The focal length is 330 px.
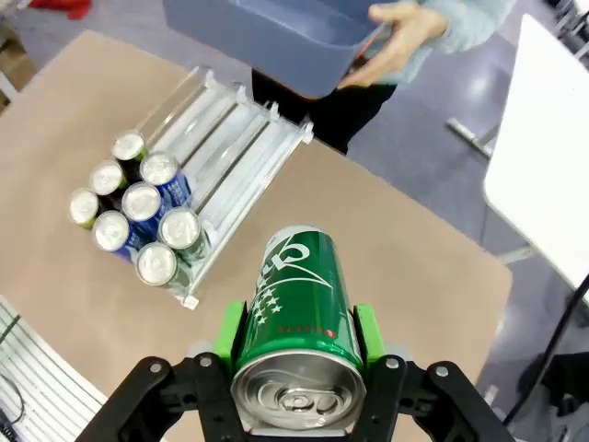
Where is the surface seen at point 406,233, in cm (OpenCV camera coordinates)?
(20.7, 0.8, 58.6)

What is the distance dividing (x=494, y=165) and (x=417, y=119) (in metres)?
1.238

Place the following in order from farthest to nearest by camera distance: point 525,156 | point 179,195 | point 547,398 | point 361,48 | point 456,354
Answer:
point 547,398 > point 525,156 > point 456,354 > point 179,195 > point 361,48

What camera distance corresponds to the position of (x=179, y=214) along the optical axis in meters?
0.399

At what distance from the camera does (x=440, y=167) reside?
1719mm

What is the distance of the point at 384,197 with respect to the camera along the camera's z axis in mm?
601

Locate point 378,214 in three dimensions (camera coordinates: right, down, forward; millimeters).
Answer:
(154, -27, 589)

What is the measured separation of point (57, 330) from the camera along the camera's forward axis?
17.91 inches

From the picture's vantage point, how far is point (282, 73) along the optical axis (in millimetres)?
355

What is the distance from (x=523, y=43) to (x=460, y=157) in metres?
0.923

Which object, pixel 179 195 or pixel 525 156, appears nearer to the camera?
pixel 179 195

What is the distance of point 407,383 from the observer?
0.096 metres

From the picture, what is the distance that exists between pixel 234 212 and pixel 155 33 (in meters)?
1.797

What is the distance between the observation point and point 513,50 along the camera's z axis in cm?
212.3

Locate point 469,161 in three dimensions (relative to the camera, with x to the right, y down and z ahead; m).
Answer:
(1.049, -0.403, 1.761)

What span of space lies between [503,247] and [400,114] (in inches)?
38.39

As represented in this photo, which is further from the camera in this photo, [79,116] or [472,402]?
[79,116]

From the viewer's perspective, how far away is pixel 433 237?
59.2 cm

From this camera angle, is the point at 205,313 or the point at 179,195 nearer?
the point at 179,195

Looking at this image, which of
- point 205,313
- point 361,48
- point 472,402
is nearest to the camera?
point 472,402

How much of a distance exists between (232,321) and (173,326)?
413mm

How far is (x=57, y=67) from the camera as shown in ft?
1.947

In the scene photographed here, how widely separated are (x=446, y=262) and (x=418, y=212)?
112mm
